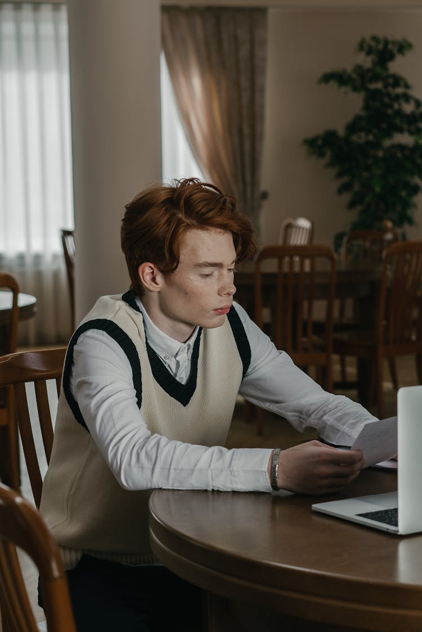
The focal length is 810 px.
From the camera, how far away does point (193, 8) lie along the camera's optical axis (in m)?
6.71

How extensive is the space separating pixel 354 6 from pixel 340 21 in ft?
0.81

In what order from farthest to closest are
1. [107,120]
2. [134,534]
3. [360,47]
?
[360,47] → [107,120] → [134,534]

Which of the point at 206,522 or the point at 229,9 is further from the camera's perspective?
the point at 229,9

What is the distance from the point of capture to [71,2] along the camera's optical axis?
10.3 ft

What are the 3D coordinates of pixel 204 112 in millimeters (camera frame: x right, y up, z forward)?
(-55, 1726, 6852)

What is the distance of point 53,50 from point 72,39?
363cm

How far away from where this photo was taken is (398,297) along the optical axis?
397 centimetres

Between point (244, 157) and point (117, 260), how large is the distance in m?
3.90

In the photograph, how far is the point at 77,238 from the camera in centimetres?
334

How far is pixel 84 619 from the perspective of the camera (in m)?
1.22

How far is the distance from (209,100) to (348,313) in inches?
87.2

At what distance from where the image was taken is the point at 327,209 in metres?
7.14

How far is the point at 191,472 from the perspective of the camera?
1.17m

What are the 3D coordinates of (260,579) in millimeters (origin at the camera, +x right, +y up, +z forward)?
(55, -295, 902)

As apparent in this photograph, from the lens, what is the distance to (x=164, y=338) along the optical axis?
142 cm

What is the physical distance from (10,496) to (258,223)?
255 inches

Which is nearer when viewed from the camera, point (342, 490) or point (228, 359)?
point (342, 490)

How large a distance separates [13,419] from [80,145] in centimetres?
112

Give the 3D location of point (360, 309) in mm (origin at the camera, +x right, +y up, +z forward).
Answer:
(830, 36, 4469)

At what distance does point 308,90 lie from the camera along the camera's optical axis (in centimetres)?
701

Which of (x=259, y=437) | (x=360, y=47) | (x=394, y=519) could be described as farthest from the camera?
(x=360, y=47)

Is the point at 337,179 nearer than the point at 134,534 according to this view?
No
